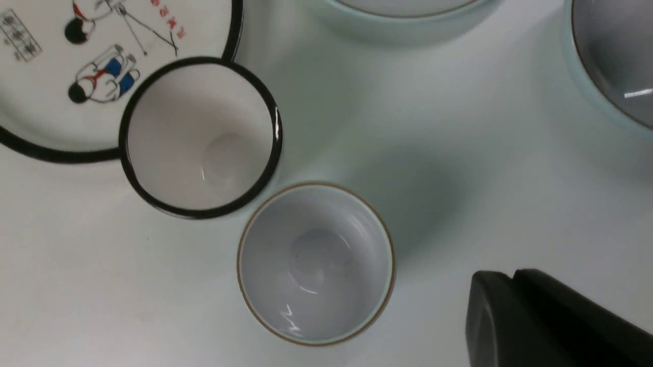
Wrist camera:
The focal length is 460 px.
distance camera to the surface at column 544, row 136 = 296 mm
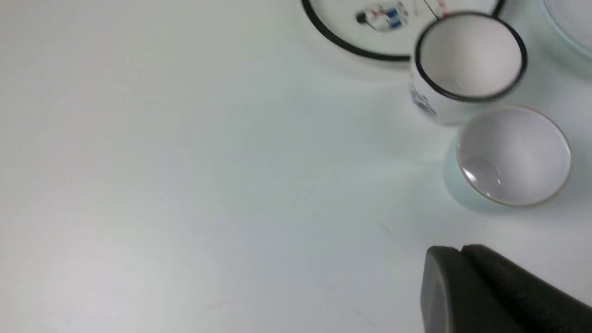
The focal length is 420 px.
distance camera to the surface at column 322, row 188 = 345 mm
